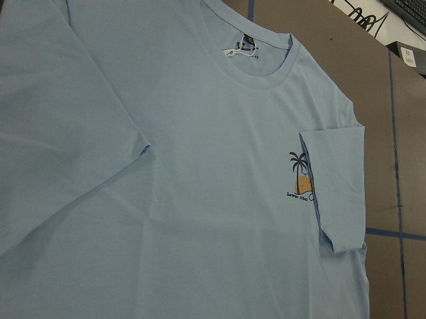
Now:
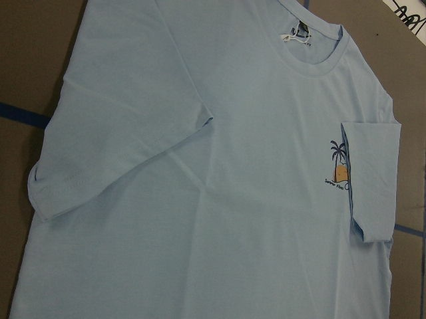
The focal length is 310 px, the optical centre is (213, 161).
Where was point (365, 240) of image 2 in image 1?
[335, 251]
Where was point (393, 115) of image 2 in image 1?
[355, 118]
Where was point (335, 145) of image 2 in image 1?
[294, 156]
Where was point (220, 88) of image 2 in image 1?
[159, 112]
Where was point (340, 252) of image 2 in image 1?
[310, 266]
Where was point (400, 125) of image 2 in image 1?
[363, 127]
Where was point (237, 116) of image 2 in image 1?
[180, 139]
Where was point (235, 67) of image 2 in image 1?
[175, 88]
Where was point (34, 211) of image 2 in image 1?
out of view
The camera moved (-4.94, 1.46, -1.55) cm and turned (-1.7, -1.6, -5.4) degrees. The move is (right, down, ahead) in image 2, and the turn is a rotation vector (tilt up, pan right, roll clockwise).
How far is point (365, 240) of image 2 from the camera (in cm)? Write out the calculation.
Same point in image 1: (335, 251)
Lens distortion: small
With the camera's turn undone = (335, 251) rotated by (1.7, 1.6, 5.4) degrees = (335, 254)
Shift in x = 335 - 365 = -30 px
Pixels from centre = 335 - 213 = 122 px
Depth = (focal length × move right - pixels from centre × move ahead) / shift = (310 × (-4.94) - 122 × (-1.55)) / (-30) = (-1531.4 - (-189.1)) / (-30) = -1342.3 / (-30) = 44.7 cm
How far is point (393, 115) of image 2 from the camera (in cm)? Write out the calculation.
Same point in image 1: (355, 118)
Lens distortion: small
With the camera's turn undone = (355, 118) rotated by (1.7, 1.6, 5.4) degrees = (370, 122)
Shift in x = 370 - 393 = -23 px
Pixels from centre = 370 - 213 = 157 px
Depth = (focal length × move right - pixels from centre × move ahead) / shift = (310 × (-4.94) - 157 × (-1.55)) / (-23) = (-1531.4 - (-243.35)) / (-23) = -1288.05 / (-23) = 56.0 cm
